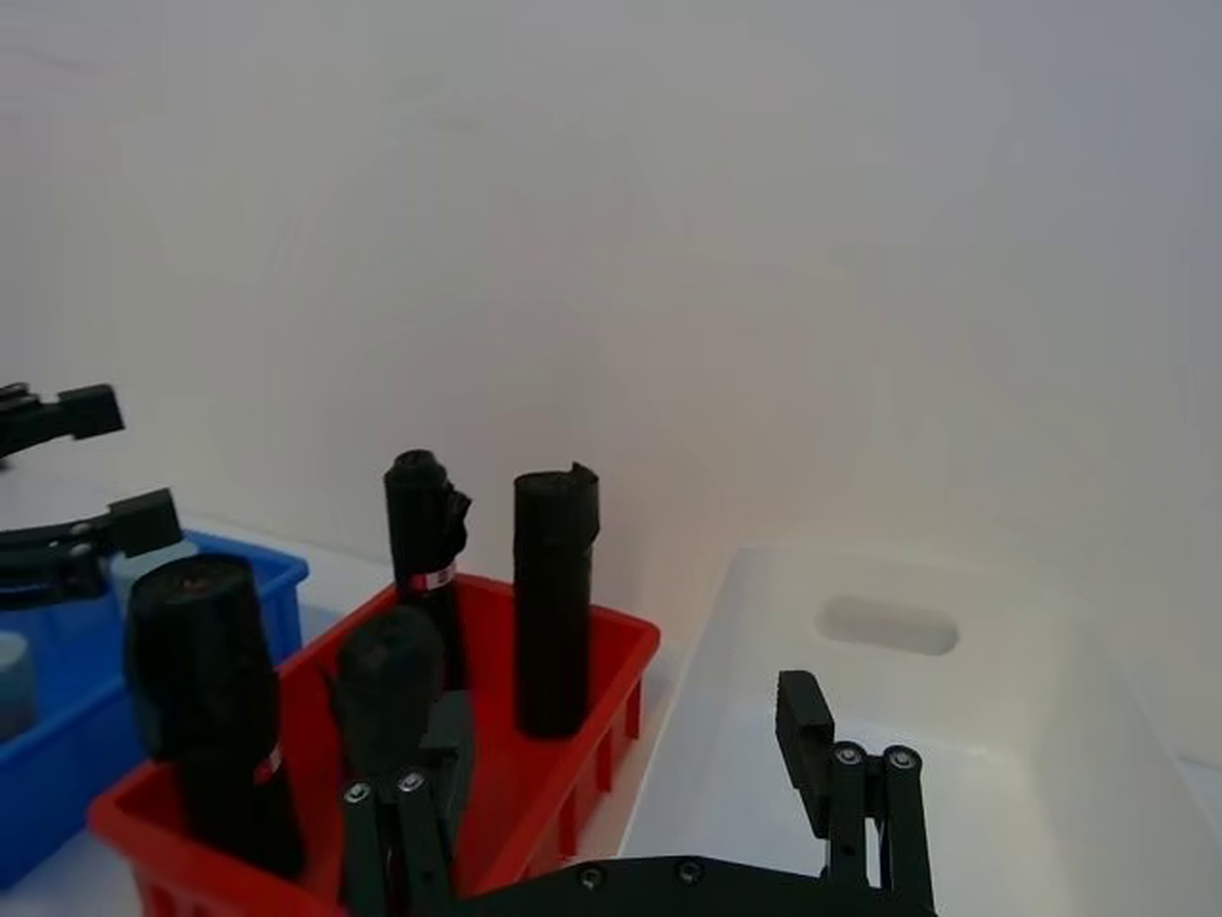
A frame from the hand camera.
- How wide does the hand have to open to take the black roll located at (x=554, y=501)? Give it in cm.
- 4.1 centimetres.
